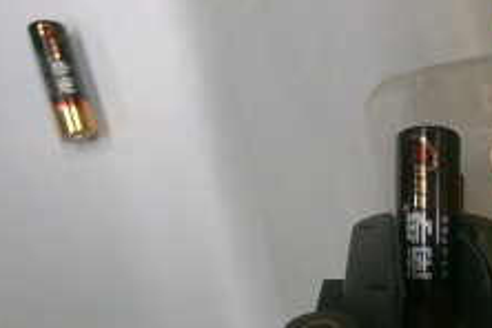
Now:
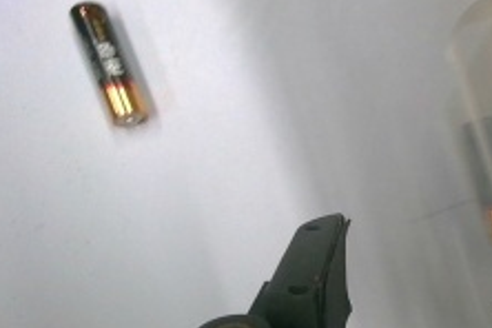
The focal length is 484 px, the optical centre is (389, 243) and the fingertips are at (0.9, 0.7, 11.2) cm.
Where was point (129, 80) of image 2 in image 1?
[81, 99]
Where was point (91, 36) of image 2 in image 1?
[47, 54]
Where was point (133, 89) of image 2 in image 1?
[84, 107]
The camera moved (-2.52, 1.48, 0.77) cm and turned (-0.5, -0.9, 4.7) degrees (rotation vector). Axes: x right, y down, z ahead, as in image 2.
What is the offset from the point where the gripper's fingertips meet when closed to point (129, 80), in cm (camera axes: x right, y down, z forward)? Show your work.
Same point in image 1: (81, 99)
Lens distortion: small
With the camera's turn undone = (81, 99) rotated by (0.5, 0.9, -4.7) degrees = (80, 121)
Disparity in x = 80 - 129 = -49 px
Pixels from centre = 80 - 389 = -309 px
Depth = (focal length * move right - pixels from centre * move ahead) / disparity = (484 * (-2.52) - (-309) * 0.77) / (-49) = (-1219.68 - (-237.93)) / (-49) = -981.75 / (-49) = 20.0 cm
Right of the camera = (x - centre x) * depth / focal length = (129 - 389) * 20.0 / 484 = -10.7 cm
Down from the camera = (y - centre y) * depth / focal length = (80 - 243) * 20.0 / 484 = -6.7 cm
Offset = (right, down, depth) - fingertips = (-10.7, -6.7, 20.0) - (0.9, 0.7, 11.2) = (-11.6, -7.4, 8.8) cm
Would the fingertips close on that exact spot? no
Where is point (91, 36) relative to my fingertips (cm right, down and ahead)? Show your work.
Same point in image 1: (47, 54)
Lens distortion: small
With the camera's turn undone = (47, 54) rotated by (0.5, 0.9, -4.7) degrees = (43, 79)
Disparity in x = 43 - 91 = -48 px
Pixels from centre = 43 - 389 = -346 px
Depth = (focal length * move right - pixels from centre * move ahead) / disparity = (484 * (-2.52) - (-346) * 0.77) / (-48) = (-1219.68 - (-266.42)) / (-48) = -953.26 / (-48) = 19.9 cm
Right of the camera ≈ -12.4 cm
Down from the camera ≈ -8.6 cm
Offset = (right, down, depth) - fingertips = (-12.4, -8.6, 19.9) - (0.9, 0.7, 11.2) = (-13.3, -9.3, 8.7) cm
Would the fingertips close on that exact spot? no
